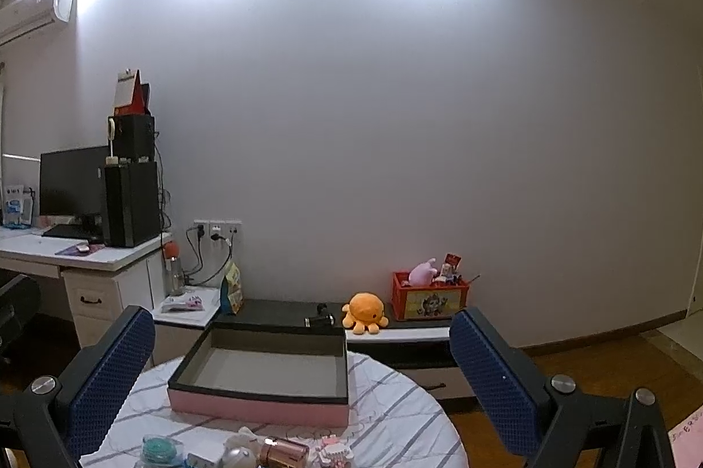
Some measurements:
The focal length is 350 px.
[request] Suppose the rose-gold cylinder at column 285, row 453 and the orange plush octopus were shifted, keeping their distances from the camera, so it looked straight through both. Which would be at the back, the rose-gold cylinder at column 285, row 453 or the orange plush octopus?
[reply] the orange plush octopus
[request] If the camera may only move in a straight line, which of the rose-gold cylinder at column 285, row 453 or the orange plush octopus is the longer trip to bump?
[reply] the orange plush octopus
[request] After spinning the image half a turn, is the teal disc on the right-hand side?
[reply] yes
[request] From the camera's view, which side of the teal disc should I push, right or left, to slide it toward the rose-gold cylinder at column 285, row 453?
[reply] left
